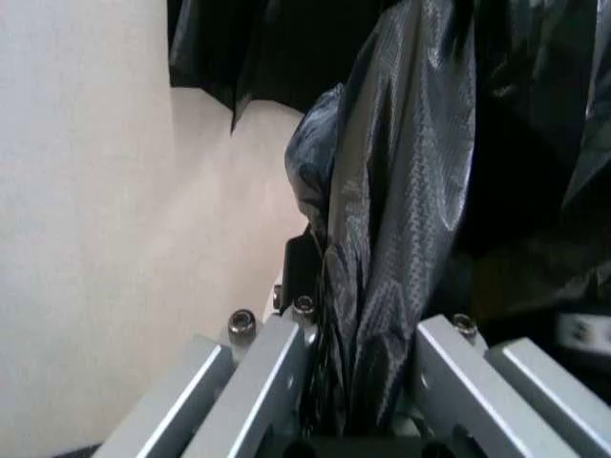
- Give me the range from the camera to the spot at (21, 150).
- Roughly 25.6 centimeters
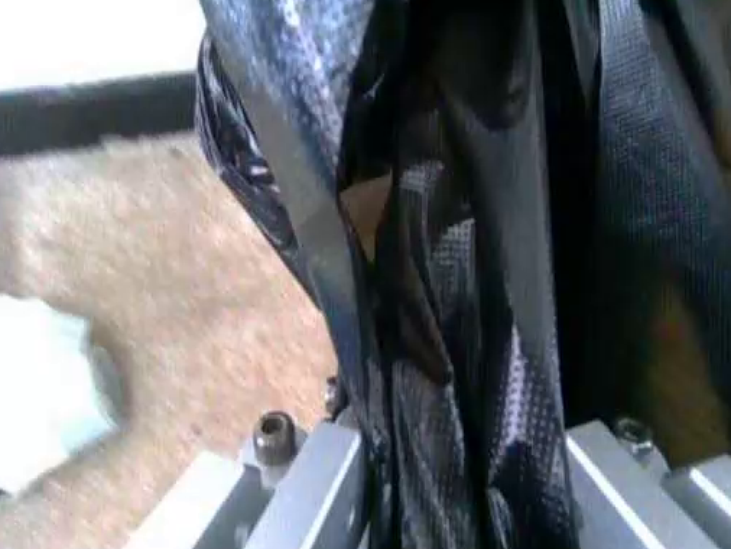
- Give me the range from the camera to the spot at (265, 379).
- Roughly 34.0 centimeters
